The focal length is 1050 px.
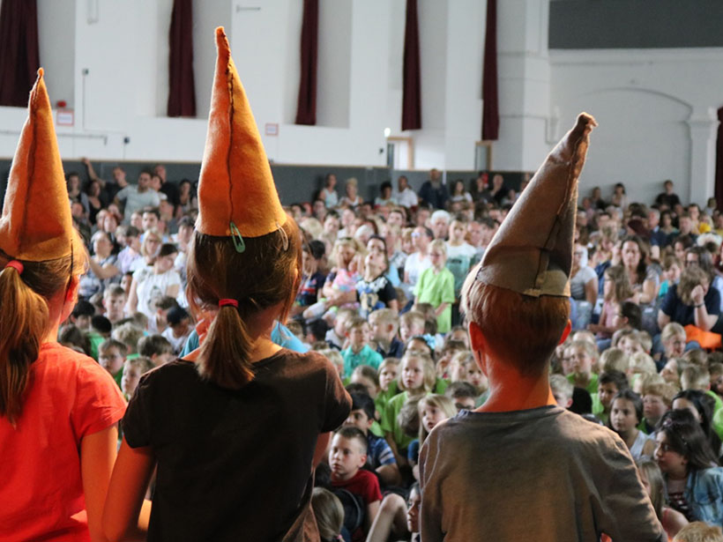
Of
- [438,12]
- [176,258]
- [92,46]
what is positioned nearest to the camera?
[176,258]

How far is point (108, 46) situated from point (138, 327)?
8.11m

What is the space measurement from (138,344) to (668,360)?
9.37 feet

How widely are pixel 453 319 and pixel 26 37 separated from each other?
293 inches

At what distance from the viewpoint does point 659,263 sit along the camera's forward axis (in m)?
8.26

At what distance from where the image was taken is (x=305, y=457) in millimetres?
1672

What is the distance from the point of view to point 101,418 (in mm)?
1816

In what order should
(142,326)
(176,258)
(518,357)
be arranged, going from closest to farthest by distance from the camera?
(518,357) < (142,326) < (176,258)

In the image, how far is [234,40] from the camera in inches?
586

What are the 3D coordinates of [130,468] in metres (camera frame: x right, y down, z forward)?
(-0.36, 0.31, 1.65)

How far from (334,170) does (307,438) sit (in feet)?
49.1

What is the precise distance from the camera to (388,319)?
6.53 meters

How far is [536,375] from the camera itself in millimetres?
1636

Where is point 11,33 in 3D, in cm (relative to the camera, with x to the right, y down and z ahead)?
(-427, -289, 1281)

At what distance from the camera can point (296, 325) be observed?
6.30 metres

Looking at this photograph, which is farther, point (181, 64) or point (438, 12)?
point (438, 12)

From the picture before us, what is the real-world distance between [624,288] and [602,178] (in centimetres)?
1342

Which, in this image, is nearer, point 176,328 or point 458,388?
point 458,388

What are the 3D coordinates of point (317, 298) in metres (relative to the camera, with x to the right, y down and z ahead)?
(-0.33, 0.21, 8.01)

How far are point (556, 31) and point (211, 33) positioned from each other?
25.8ft

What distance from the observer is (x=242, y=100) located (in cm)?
169

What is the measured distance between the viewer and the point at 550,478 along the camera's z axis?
1.55m

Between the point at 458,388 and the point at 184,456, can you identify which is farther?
the point at 458,388
